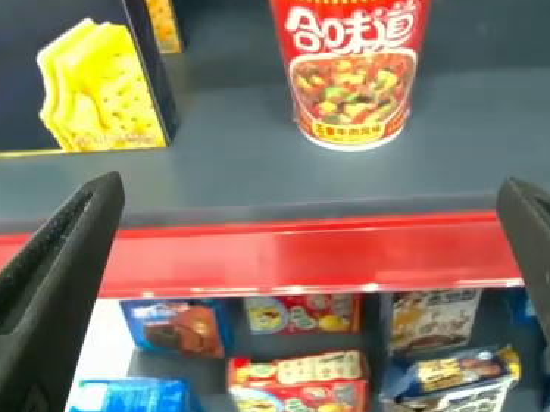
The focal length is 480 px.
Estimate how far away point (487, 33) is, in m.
0.354
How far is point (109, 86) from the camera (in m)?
0.270
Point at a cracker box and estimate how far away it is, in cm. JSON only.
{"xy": [312, 386], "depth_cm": 51.2}
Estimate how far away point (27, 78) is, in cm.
26.8
